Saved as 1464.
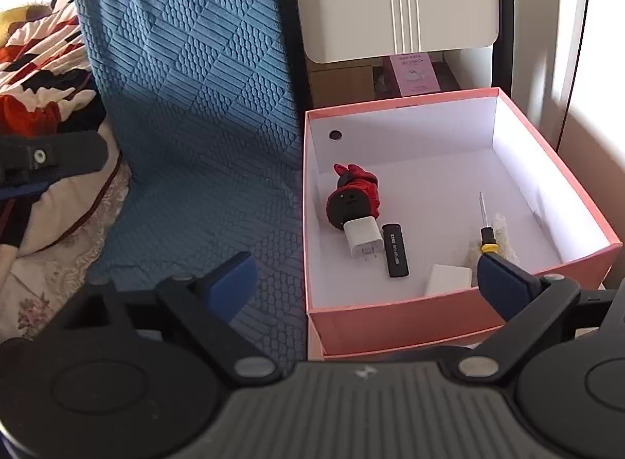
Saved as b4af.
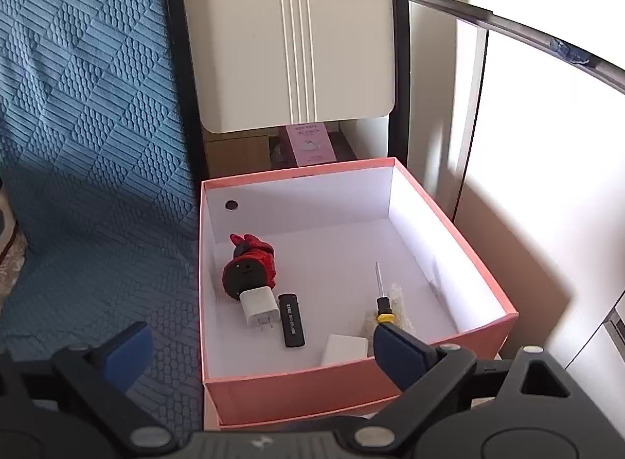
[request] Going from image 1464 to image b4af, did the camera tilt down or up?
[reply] up
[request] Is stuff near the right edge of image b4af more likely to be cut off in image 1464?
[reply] yes
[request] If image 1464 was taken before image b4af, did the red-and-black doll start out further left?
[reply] no
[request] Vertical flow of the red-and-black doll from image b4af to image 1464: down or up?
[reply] up
